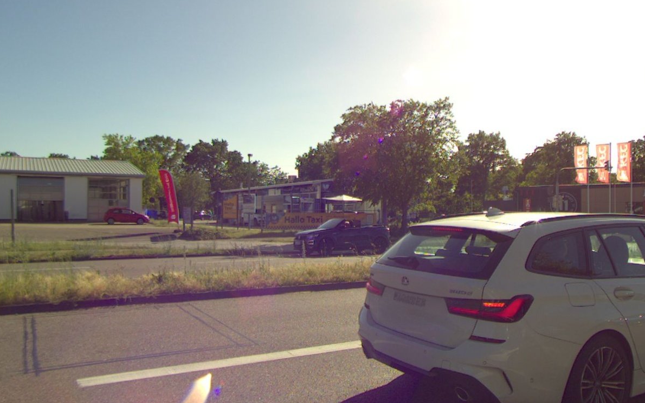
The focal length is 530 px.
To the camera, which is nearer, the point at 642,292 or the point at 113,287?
the point at 642,292

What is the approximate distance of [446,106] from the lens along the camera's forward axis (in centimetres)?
3319

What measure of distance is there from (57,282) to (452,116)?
90.9ft

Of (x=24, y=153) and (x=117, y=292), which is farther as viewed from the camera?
(x=24, y=153)

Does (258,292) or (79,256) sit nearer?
(258,292)

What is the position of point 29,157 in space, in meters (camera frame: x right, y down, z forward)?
(-30.49, -4.44, 56.16)

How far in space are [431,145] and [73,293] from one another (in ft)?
92.8

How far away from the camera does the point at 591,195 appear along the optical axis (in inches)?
2936

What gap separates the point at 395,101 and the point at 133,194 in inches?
1307

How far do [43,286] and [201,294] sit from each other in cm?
228

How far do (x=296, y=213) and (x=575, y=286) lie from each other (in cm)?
3155

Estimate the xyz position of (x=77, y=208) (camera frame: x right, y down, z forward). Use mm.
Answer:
(-23887, 677, 52599)

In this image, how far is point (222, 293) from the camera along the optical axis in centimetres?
865

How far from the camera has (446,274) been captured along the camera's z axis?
351 centimetres

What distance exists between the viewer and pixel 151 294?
832cm

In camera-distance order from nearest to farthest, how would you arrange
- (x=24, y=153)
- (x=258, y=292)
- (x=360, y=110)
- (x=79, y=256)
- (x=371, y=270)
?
(x=371, y=270) → (x=258, y=292) → (x=79, y=256) → (x=360, y=110) → (x=24, y=153)

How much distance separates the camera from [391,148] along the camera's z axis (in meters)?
31.2

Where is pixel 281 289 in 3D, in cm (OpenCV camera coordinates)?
(-69, 144, 911)

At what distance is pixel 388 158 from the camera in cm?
3019

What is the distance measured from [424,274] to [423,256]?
0.16 meters

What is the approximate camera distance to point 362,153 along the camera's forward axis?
30.5m

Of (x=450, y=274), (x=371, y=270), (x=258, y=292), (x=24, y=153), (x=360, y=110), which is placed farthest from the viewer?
(x=24, y=153)

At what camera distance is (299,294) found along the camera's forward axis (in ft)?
28.9
